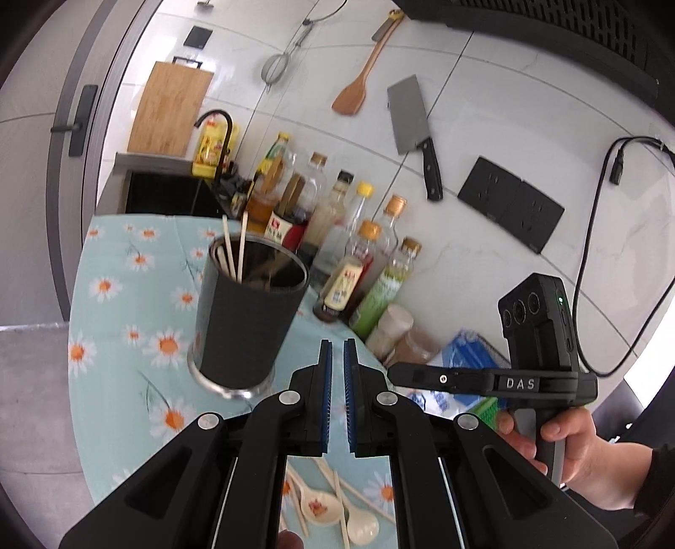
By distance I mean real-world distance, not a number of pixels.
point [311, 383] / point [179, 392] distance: 9.9 inches
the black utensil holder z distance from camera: 8.8 inches
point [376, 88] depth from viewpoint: 19.4 inches
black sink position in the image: [165, 194]
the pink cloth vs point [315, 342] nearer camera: Not in the image
